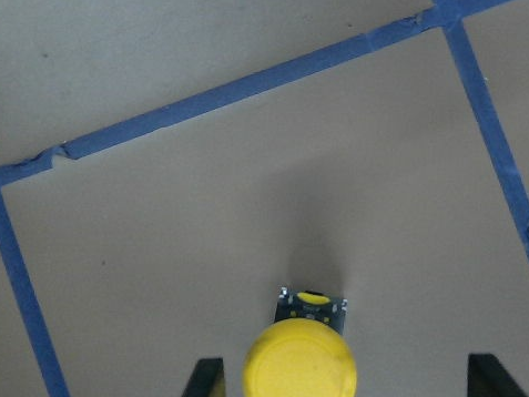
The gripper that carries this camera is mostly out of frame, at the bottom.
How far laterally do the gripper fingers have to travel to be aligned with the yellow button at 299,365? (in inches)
Left: 0.5 inches.
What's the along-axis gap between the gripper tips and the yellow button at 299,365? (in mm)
9 millimeters.
